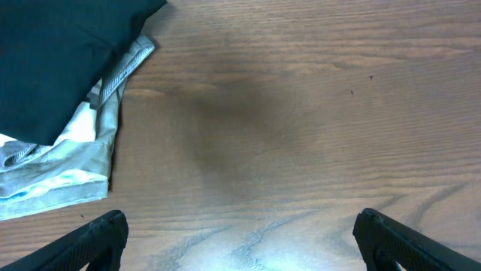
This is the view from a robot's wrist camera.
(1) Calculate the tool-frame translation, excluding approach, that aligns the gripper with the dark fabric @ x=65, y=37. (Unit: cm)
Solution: 17.7 centimetres left and 5.4 centimetres up
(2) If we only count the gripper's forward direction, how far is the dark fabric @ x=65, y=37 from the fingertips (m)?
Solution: 0.190 metres
